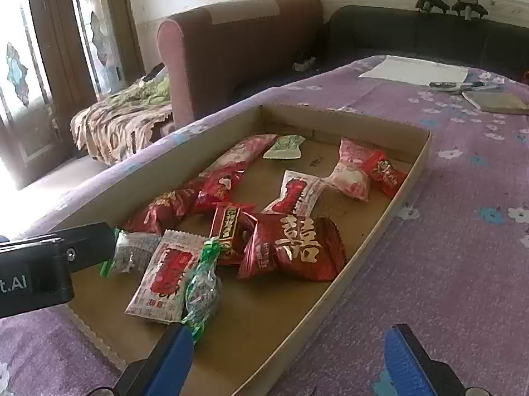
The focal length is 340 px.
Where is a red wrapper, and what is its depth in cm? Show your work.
Location: (284, 242)
Endpoints: (246, 245), (344, 249)
Span in the image = sqrt((344 - 246)**2 + (249 - 245)**2) = 98 px
True span ~ 6.3 cm
Depth = focal length * true span / span in the image = 340 * 6.3 / 98 = 21.9 cm
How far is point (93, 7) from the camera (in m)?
2.27
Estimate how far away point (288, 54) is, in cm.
158.8
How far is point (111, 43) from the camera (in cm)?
258.3
